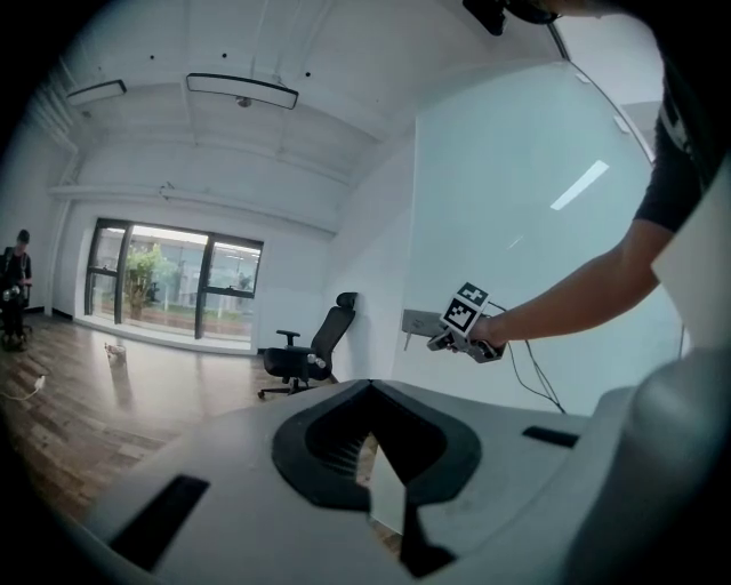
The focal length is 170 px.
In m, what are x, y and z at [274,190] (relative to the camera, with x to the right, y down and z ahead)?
(-1.446, -1.600, 2.268)

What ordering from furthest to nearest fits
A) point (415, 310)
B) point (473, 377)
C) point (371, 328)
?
1. point (371, 328)
2. point (415, 310)
3. point (473, 377)

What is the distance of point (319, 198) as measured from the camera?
2.617m

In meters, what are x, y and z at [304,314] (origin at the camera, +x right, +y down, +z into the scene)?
(-1.010, 0.355, 2.654)

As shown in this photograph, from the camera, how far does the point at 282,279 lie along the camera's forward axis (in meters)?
2.482

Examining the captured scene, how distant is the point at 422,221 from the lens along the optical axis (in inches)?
23.79

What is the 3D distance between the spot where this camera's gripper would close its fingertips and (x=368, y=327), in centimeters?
143.1

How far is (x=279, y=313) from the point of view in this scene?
2.473 metres

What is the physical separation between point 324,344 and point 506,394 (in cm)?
146.1

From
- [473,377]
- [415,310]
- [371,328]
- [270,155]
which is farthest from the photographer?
[270,155]

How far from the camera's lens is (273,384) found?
164.8 cm

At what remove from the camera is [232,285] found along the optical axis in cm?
229.4

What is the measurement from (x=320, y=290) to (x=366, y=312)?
4.665 ft

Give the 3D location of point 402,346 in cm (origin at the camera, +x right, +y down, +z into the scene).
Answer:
(13.0, 20.1, 61.7)

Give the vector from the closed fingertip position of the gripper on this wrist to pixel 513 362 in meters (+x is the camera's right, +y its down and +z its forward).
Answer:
(0.386, 0.136, 0.255)

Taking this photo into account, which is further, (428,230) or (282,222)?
(282,222)

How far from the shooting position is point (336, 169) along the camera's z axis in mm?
2617

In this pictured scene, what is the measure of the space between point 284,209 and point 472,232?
8.949 feet

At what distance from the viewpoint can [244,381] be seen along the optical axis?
1.551 m

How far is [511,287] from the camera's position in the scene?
0.394m

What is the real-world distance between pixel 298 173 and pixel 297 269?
1619 mm

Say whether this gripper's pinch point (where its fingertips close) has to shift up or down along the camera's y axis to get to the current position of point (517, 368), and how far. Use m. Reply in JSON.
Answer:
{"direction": "down", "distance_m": 0.151}

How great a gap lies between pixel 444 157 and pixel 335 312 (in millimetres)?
1552

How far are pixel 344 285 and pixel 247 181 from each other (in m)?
2.239

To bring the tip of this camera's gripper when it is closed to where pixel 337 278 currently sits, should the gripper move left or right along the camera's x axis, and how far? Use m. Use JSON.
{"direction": "left", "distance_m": 0.407}

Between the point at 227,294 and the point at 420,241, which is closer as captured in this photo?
the point at 420,241

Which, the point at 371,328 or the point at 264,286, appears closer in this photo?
the point at 371,328
